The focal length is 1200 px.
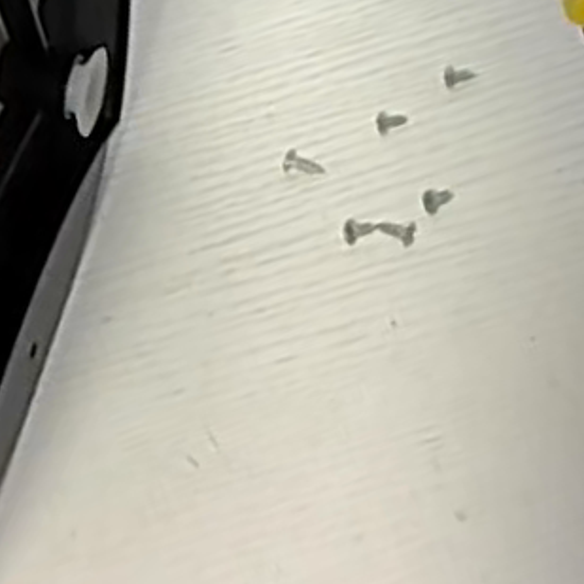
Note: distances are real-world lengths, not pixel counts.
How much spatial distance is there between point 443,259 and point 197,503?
0.349ft

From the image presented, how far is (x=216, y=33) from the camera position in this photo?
42.1cm

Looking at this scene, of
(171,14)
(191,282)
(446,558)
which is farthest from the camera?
(171,14)

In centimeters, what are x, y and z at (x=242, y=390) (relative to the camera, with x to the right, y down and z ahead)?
(-1.4, 2.9, 36.0)

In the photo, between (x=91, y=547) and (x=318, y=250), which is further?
(x=318, y=250)

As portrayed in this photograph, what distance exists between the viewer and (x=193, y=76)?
41.3 centimetres

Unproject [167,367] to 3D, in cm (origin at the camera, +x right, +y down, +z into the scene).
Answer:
(-3.7, 2.3, 36.5)

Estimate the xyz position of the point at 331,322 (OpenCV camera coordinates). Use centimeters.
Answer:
(1.2, 0.9, 36.7)

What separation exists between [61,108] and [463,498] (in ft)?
0.516

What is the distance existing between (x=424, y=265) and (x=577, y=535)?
95mm

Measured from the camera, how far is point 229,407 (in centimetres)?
35.7

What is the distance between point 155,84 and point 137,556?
162 millimetres

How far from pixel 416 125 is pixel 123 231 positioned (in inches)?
4.02

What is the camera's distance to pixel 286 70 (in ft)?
1.351

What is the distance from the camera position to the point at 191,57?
41.7 cm

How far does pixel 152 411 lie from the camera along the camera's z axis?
359 millimetres

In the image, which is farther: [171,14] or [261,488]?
[171,14]

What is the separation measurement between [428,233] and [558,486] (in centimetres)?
9.0

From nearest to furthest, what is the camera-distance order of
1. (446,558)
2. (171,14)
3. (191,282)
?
(446,558)
(191,282)
(171,14)

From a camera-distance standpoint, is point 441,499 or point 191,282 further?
point 191,282

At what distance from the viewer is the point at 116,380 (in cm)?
36.4

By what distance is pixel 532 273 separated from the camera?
0.371 metres

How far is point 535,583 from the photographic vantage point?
1.078 ft
